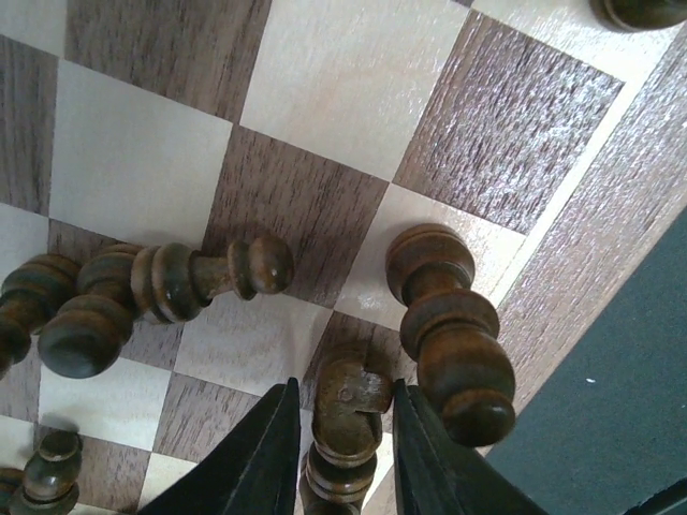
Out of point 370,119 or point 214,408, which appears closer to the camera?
point 370,119

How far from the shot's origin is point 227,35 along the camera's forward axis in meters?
0.067

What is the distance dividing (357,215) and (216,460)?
0.048m

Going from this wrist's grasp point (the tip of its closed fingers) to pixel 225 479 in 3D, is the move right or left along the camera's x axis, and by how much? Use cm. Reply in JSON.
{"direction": "left", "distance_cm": 1.7}

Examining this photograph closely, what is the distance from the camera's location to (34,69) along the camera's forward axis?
0.070 m

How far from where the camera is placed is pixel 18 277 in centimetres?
8.0

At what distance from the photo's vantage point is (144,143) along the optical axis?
0.075 meters

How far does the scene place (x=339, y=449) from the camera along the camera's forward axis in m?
0.089

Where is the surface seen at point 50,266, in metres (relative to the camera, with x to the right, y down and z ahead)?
(-0.059, 0.001, 0.083)

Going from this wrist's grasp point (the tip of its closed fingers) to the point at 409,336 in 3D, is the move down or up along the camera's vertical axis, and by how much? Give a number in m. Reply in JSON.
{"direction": "up", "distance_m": 0.022}

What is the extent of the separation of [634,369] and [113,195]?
0.495 ft

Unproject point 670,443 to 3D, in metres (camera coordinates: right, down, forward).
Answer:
(0.112, 0.064, 0.144)

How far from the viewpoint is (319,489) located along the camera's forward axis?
9.5 centimetres

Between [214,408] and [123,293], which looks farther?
[214,408]

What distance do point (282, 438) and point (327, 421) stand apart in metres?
0.019

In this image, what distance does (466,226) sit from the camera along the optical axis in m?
0.083

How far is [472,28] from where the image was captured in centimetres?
6.7

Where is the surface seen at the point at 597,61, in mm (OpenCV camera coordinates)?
(42, -33, 69)

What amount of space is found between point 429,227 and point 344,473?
57 millimetres

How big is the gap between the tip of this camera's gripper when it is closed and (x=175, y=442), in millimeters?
51

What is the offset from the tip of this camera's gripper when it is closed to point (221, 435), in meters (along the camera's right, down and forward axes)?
(-0.033, 0.013, 0.014)

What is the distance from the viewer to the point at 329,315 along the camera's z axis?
9.2 centimetres

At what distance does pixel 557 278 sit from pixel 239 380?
0.076m
